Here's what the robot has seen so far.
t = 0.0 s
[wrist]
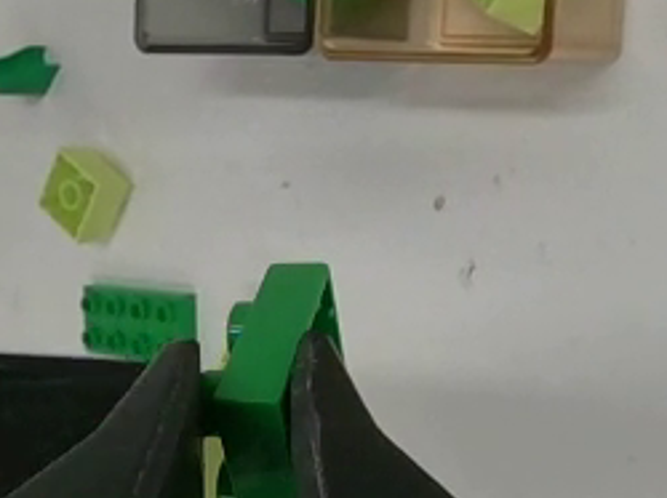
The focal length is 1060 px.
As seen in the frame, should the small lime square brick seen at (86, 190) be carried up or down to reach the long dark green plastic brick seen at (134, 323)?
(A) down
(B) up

A

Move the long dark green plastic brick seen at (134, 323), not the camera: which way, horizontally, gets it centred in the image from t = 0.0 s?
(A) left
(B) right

B

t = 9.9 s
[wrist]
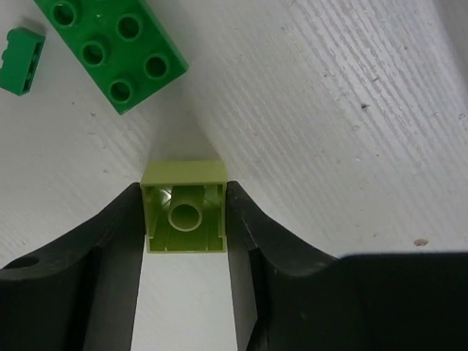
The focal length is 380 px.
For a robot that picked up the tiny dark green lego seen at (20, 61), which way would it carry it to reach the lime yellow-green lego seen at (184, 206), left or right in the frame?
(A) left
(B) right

B

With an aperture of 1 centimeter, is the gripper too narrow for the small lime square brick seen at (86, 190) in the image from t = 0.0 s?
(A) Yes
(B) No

A

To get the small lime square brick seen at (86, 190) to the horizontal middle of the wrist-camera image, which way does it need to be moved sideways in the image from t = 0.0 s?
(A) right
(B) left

A

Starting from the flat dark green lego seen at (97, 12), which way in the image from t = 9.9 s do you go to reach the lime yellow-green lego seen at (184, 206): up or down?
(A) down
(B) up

A

